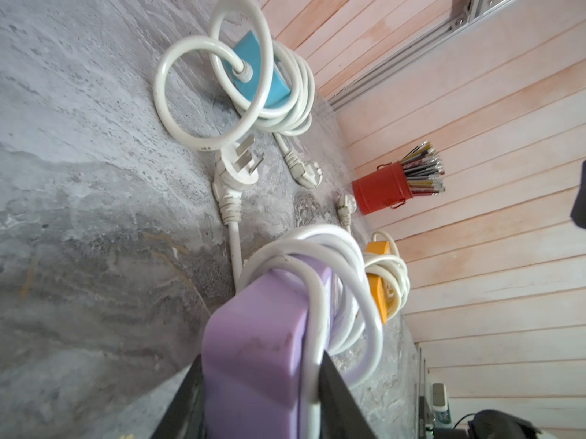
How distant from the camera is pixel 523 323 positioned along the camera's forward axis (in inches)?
26.09

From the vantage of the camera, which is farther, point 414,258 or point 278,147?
point 414,258

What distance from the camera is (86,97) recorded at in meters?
0.114

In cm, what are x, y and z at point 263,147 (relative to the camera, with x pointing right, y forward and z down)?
(-3.5, 27.2, -7.4)

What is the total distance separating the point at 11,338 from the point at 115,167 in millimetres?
78

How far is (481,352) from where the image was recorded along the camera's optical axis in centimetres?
69.4

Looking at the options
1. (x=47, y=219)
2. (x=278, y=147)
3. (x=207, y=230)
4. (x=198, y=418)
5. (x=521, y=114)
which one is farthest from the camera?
(x=521, y=114)

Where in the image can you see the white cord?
(319, 243)

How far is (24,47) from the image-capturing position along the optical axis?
0.319 ft

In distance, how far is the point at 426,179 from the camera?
56.6 cm

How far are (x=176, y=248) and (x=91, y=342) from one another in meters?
0.057

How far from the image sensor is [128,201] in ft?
0.385

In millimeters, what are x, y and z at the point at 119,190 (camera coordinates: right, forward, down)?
(-88, 115, -14)

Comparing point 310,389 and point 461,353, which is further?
point 461,353

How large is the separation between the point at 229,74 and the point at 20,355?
0.644ft

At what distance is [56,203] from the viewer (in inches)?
3.54

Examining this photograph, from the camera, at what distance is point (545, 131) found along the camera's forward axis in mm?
644

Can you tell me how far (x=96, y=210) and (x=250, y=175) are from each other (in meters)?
0.109
